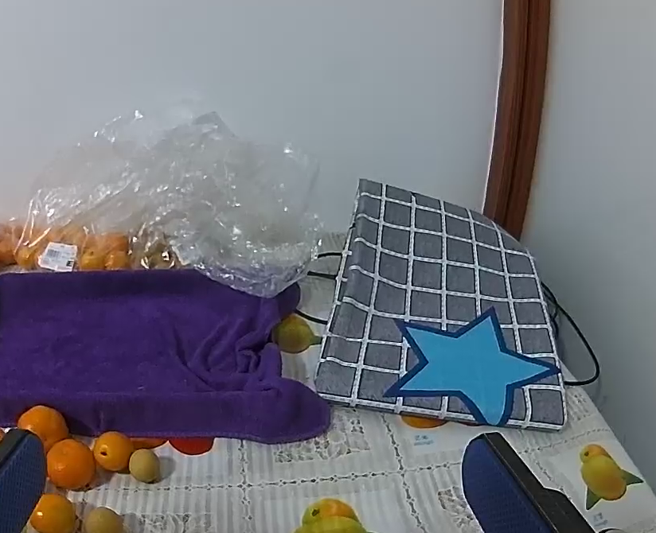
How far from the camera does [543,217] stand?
694 mm

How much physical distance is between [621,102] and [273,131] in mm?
473

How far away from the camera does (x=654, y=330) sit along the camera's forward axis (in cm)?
46.6

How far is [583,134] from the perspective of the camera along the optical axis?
58.0 centimetres

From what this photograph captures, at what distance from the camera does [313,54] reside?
0.638 meters

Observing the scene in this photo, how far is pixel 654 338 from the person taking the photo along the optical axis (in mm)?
464

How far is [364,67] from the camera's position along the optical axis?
659 mm

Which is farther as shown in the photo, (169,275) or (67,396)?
(169,275)

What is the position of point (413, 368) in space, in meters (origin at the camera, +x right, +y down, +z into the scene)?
(0.081, 0.094, 0.447)

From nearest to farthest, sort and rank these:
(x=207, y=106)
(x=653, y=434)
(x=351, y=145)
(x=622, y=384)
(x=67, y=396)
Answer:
1. (x=67, y=396)
2. (x=653, y=434)
3. (x=622, y=384)
4. (x=207, y=106)
5. (x=351, y=145)

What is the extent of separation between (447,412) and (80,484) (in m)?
0.307

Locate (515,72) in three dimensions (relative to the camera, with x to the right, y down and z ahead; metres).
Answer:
(0.287, -0.288, 0.657)

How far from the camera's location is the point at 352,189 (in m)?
0.742

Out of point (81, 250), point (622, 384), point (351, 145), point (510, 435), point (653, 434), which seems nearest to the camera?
point (510, 435)

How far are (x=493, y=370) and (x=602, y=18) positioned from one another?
0.458 metres

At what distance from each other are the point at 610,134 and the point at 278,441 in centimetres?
52.4

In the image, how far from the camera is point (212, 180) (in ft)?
1.856

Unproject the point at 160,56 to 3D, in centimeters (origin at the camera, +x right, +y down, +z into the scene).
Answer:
(-21.8, -29.1, 59.6)

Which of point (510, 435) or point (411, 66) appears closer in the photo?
point (510, 435)

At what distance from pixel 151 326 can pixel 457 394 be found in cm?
31.8

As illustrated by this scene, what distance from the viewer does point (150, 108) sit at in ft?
2.058

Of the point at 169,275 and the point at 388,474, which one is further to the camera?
the point at 169,275

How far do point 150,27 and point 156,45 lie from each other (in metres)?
0.028
